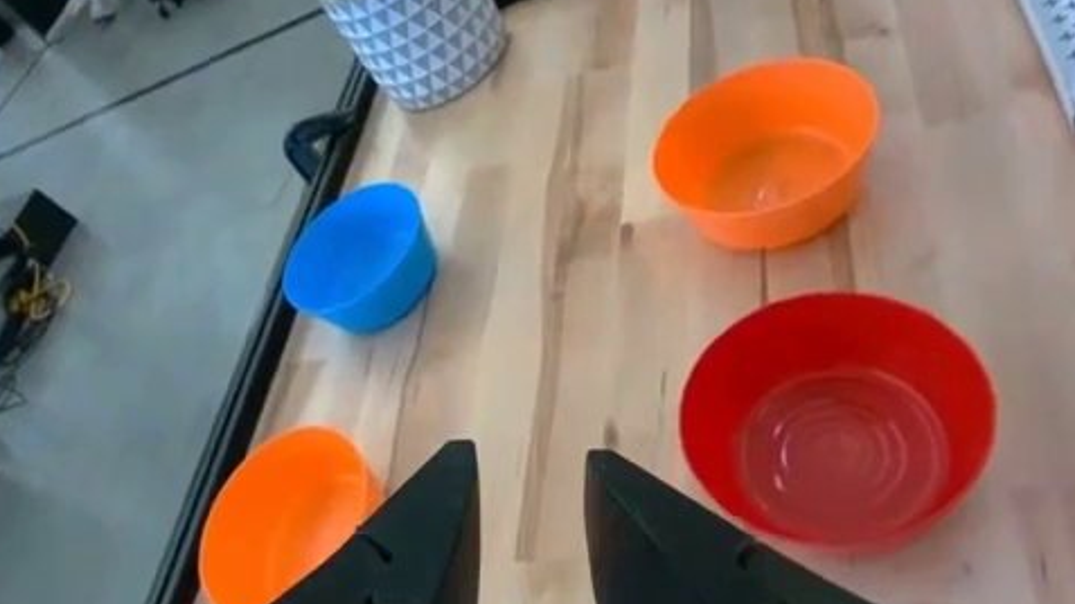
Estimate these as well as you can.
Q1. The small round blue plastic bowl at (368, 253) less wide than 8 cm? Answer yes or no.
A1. no

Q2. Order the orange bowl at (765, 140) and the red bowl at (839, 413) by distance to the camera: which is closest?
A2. the red bowl

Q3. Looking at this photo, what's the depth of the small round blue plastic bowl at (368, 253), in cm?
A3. about 57.7 cm

